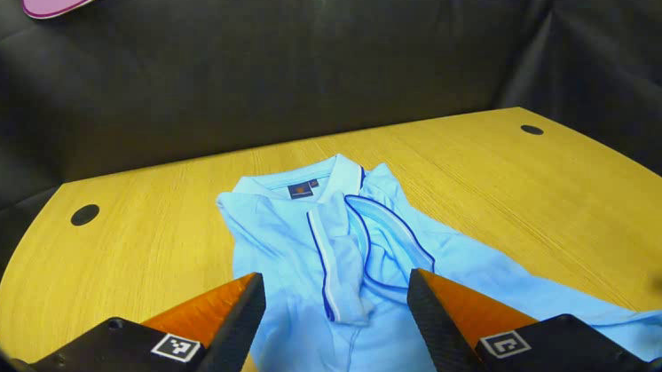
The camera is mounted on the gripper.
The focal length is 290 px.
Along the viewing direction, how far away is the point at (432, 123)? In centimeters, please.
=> Estimated at 50.7 centimeters.
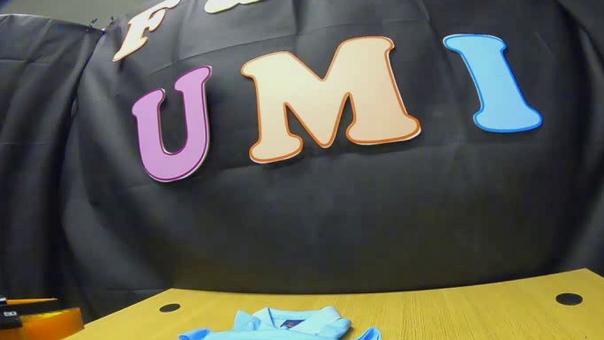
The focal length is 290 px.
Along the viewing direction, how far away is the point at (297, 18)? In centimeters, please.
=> Estimated at 64.7 centimeters.
